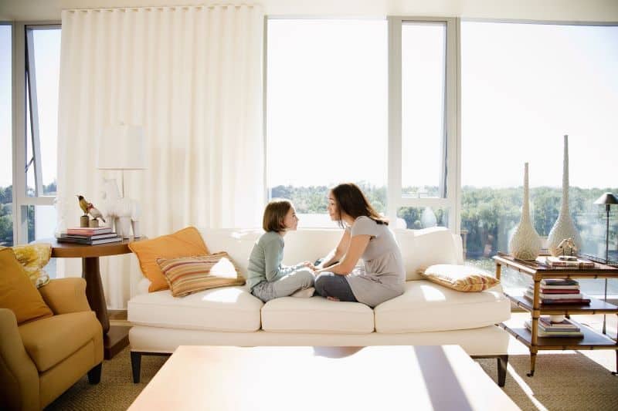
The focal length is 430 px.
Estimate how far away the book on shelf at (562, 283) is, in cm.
270.5
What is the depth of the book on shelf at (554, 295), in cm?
268.2
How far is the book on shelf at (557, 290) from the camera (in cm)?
268.6
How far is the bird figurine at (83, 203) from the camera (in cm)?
312.1
